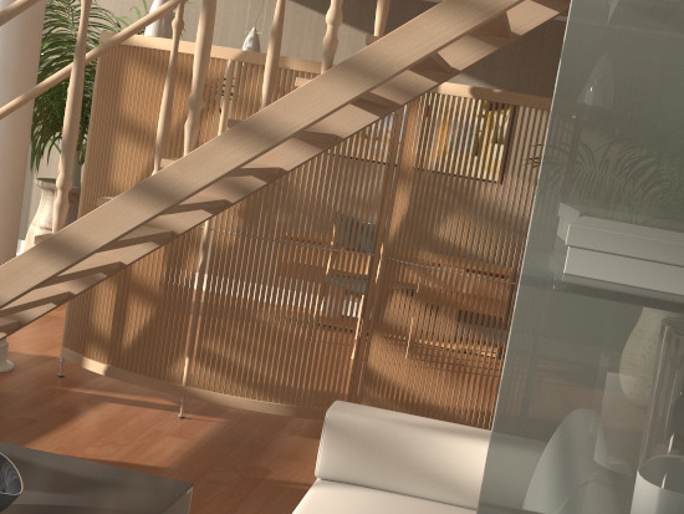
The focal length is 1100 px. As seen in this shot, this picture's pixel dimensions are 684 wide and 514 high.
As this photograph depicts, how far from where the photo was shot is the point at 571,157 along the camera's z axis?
3.15 feet

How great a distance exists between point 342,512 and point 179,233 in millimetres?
2065

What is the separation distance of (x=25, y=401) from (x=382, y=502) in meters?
2.33

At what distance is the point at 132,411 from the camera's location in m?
4.92

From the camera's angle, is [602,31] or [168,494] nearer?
[602,31]

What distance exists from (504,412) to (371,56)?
8.77ft

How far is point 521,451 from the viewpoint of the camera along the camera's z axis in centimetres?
99

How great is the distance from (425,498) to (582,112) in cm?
234

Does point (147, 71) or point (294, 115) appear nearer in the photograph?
point (294, 115)

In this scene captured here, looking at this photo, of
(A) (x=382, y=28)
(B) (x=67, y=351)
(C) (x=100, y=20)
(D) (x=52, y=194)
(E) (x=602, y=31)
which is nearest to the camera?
(E) (x=602, y=31)

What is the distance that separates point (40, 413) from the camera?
467 cm

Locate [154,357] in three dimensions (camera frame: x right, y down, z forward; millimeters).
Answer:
(-840, 453, 4956)

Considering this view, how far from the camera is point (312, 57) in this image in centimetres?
816

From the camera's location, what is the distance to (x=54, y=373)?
5.34 meters

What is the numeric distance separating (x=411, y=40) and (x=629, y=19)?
2.62 meters

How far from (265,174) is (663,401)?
3.48 metres

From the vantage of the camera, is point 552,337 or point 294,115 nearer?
point 552,337

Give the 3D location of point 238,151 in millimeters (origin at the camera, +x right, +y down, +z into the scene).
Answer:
(-341, -347, 3650)

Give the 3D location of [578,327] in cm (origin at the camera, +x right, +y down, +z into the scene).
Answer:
(21, 6, 97)

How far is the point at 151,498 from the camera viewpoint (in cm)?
304

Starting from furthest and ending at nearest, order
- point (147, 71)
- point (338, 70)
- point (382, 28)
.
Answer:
point (147, 71) → point (382, 28) → point (338, 70)

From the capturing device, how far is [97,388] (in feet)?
17.1

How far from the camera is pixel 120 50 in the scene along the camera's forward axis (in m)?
5.03
